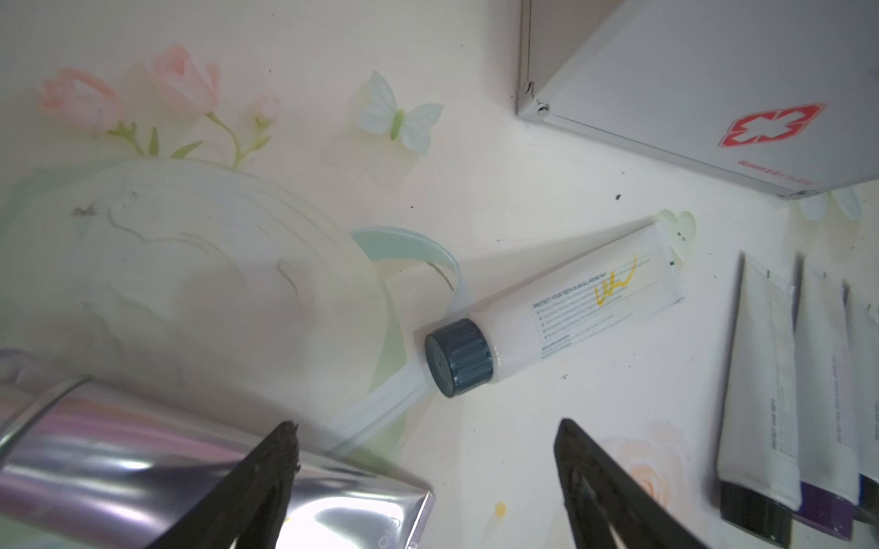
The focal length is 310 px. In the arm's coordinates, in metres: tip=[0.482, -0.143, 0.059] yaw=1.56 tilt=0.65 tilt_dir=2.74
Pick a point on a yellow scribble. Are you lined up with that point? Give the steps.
Yellow scribble: pixel (609, 284)
Where the gripper would land if it went straight down: (403, 397)
Offset right in the picture: about 0.108 m
Offset up in the picture: about 0.049 m
Picture right, in the arm's axes = (cos(yaw), sin(yaw)) = (cos(1.56), sin(1.56)) = (0.011, 1.000)
Picture up, in the arm's axes = (-sin(yaw), cos(yaw)) = (-1.000, 0.011)
Move = offset right * picture right + offset up * picture up = 0.108 * (0.011, 1.000) + 0.049 * (-1.000, 0.011) = (-0.048, 0.109) m
New position = tip + move = (0.482, -0.143) + (-0.048, 0.109) = (0.434, -0.034) m
Length of the move = sqrt((-0.048)^2 + 0.109^2) = 0.119 m
Lined up (within 0.02 m)? 0.119 >= 0.02, so no
